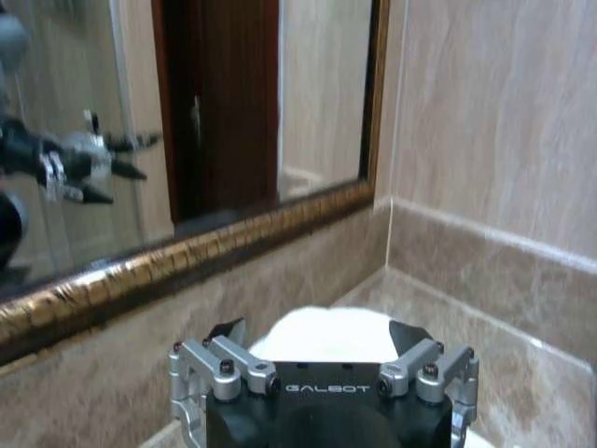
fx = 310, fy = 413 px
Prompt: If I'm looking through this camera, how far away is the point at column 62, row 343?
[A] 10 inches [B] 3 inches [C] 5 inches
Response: A

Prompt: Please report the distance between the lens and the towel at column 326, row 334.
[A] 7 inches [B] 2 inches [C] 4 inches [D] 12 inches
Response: D

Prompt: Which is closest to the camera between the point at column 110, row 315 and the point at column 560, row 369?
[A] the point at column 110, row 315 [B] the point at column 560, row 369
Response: A

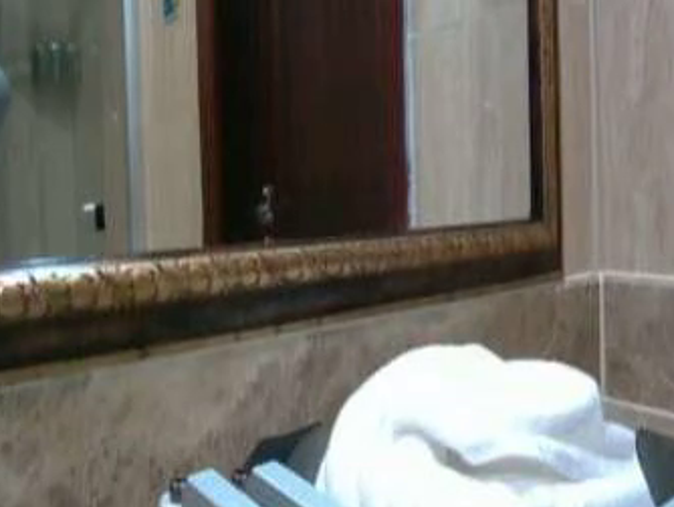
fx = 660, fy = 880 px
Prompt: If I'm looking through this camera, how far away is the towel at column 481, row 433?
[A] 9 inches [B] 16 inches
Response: B

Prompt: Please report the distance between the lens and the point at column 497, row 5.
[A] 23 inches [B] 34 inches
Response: B

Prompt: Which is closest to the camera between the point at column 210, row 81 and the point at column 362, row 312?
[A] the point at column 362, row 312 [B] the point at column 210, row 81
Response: A

